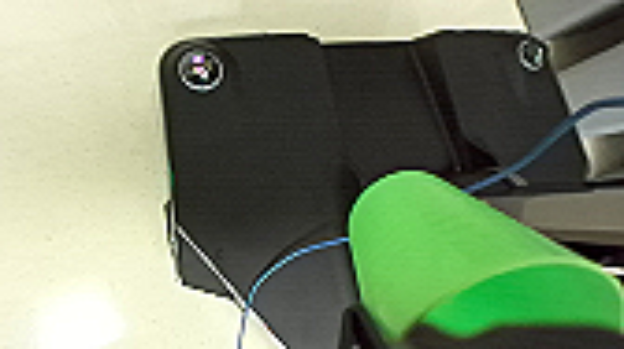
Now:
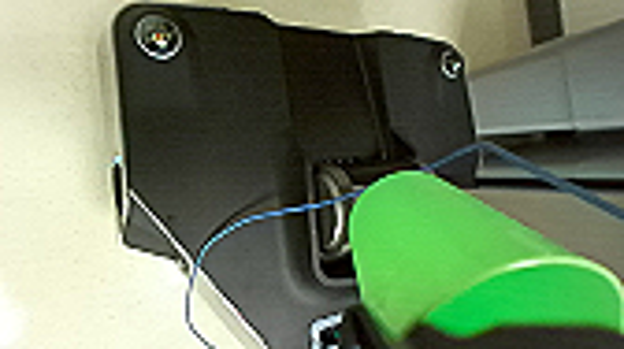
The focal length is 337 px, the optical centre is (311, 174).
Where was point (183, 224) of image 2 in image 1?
[234, 258]
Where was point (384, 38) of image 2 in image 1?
[444, 39]
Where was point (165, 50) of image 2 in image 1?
[207, 81]
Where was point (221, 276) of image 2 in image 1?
[273, 316]
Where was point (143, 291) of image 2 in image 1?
[212, 330]
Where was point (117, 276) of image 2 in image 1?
[187, 315]
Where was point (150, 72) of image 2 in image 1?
[194, 105]
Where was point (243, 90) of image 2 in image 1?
[288, 113]
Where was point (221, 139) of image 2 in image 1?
[267, 166]
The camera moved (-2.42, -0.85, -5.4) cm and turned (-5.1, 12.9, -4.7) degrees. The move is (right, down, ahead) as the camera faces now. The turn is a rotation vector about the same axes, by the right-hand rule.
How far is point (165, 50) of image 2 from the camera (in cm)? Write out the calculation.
Same point in image 1: (207, 81)
Lens distortion: small
Without the rotation = (207, 81) rotated by (5.1, -12.9, 4.7) degrees = (122, 23)
Disparity in x = 122 - 165 = -43 px
Pixels from centre = 122 - 311 = -189 px
Depth = (focal length * move right - pixels from centre * move ahead) / disparity = (337 * (-2.42) - (-189) * (-5.4)) / (-43) = (-815.54 - 1020.6) / (-43) = -1836.14 / (-43) = 42.7 cm
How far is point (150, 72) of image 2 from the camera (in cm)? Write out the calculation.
Same point in image 1: (194, 105)
Lens distortion: small
Without the rotation = (194, 105) rotated by (5.1, -12.9, 4.7) degrees = (104, 49)
Disparity in x = 104 - 150 = -46 px
Pixels from centre = 104 - 311 = -207 px
Depth = (focal length * move right - pixels from centre * move ahead) / disparity = (337 * (-2.42) - (-207) * (-5.4)) / (-46) = (-815.54 - 1117.8) / (-46) = -1933.34 / (-46) = 42.0 cm
